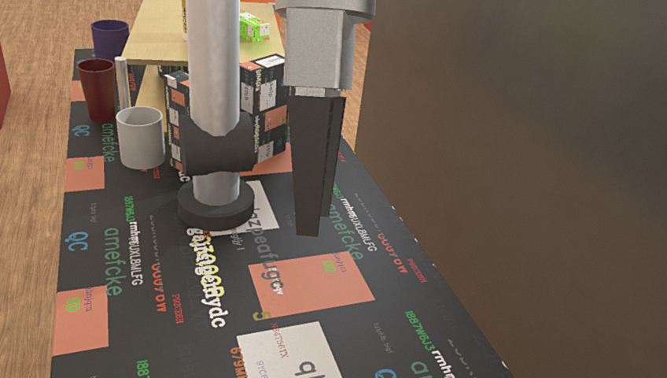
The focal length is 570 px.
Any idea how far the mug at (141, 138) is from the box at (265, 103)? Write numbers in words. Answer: Twenty-three centimetres
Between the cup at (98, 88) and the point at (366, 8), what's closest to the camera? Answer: The point at (366, 8)
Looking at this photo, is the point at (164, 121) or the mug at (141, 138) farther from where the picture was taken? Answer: The point at (164, 121)
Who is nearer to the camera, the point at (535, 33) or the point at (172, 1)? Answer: The point at (535, 33)
